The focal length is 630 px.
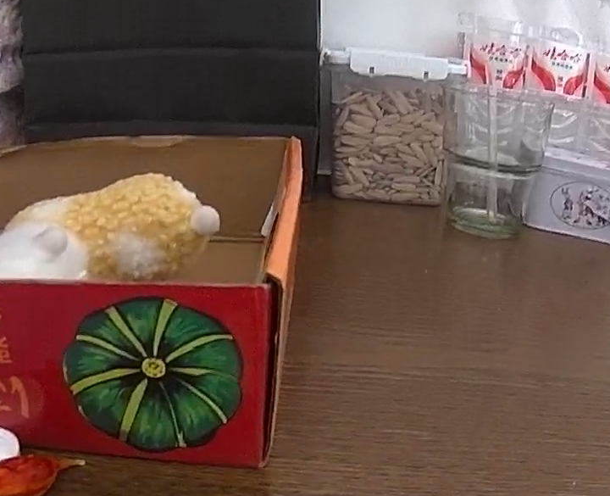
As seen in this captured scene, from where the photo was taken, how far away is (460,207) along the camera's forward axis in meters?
0.473

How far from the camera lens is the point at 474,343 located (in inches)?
11.99

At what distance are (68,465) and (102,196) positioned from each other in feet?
0.434

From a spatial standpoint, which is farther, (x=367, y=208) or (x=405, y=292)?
(x=367, y=208)

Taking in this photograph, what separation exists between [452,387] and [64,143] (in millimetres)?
283

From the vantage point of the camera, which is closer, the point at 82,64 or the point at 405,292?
the point at 405,292

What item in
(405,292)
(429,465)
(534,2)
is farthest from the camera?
(534,2)

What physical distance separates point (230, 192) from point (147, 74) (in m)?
0.165

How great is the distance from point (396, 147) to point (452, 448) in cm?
32.6

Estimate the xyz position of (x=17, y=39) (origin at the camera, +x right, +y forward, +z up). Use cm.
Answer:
(-25.5, 51.8, 20.3)

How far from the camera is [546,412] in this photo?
25.2cm

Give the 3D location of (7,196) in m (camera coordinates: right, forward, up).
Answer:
(-0.203, 0.402, 0.042)

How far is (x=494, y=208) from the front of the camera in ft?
1.520

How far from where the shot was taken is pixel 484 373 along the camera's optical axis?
0.280m

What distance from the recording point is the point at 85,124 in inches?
20.04

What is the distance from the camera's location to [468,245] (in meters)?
0.446

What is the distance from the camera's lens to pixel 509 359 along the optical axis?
29.2cm

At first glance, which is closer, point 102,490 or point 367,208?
point 102,490

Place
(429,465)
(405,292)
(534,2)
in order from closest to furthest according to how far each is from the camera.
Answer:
(429,465), (405,292), (534,2)

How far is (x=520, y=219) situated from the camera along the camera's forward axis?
47.0cm

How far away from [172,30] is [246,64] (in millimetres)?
67

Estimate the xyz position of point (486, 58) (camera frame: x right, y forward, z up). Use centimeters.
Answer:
(16.1, 52.3, 16.9)

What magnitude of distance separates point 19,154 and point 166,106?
0.147 meters
